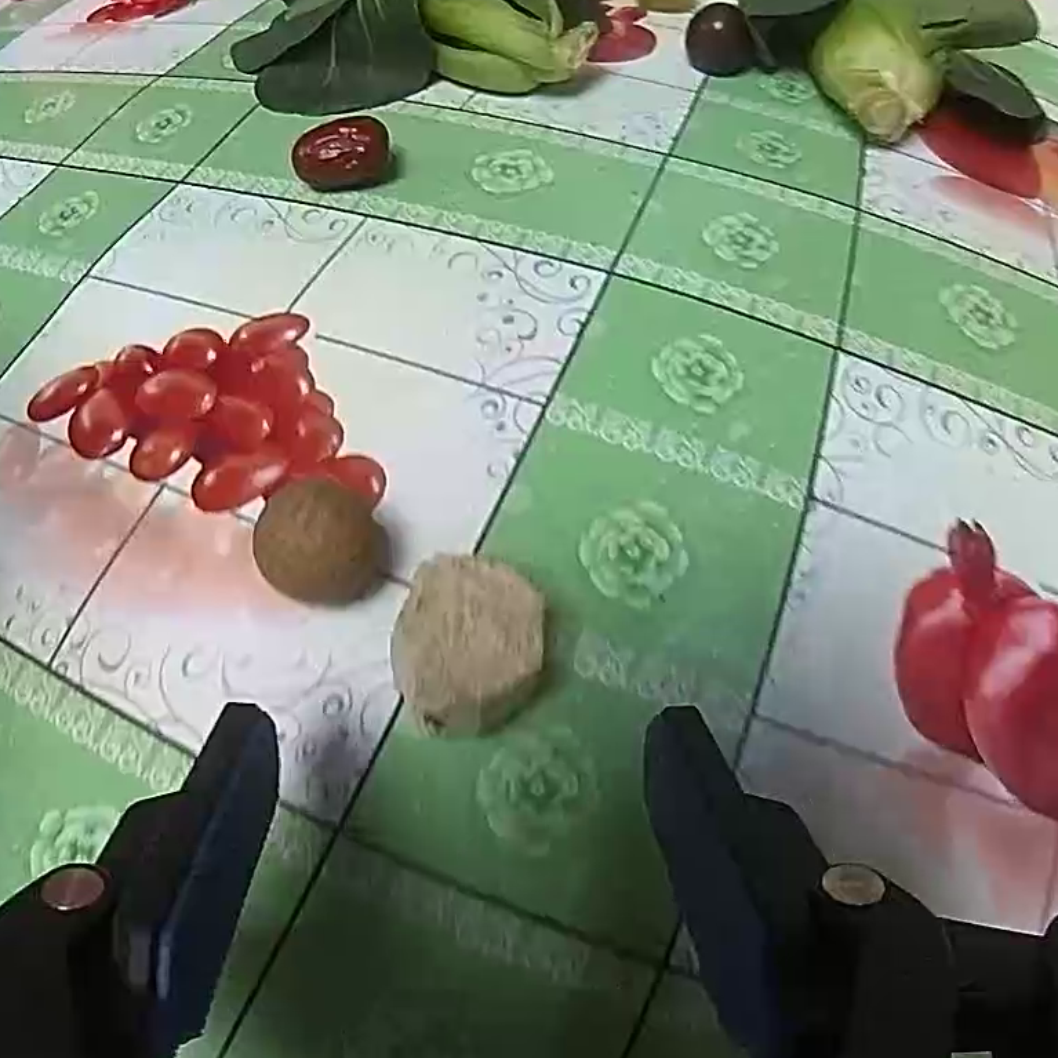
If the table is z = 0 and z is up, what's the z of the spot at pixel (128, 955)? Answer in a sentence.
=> Its height is 2.5 inches.
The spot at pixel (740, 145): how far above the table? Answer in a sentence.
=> It's 0.0 inches up.
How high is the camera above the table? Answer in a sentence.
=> The camera is at 5.5 inches.
